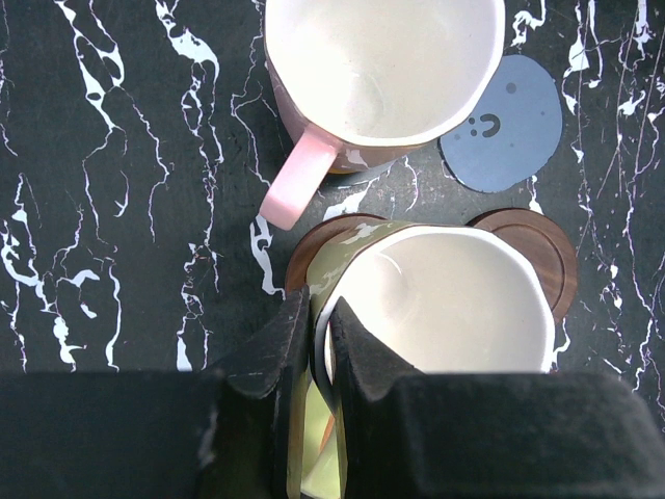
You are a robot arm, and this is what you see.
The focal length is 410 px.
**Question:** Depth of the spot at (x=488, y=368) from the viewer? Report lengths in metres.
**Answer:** The camera is 0.157 m from the spot at (x=488, y=368).

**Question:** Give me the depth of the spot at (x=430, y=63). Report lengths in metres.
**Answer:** 0.167 m.

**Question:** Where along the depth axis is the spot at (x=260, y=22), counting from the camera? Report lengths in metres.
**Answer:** It's about 0.242 m away.

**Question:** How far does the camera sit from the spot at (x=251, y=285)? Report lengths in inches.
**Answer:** About 9.9 in from the camera.

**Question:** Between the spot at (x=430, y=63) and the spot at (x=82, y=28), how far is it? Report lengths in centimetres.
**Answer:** Just about 20.3 cm.

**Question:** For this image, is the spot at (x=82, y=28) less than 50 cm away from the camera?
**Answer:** yep

